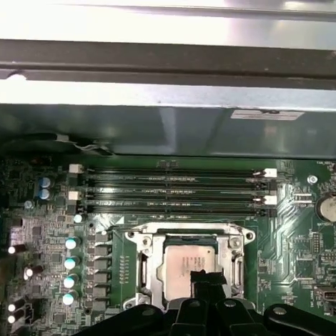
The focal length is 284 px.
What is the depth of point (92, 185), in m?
0.222
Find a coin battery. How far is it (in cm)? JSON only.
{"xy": [331, 208], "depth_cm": 22.4}
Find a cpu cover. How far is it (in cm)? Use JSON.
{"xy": [148, 263], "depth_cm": 21.6}
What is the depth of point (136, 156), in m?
0.224
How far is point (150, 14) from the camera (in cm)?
26.3
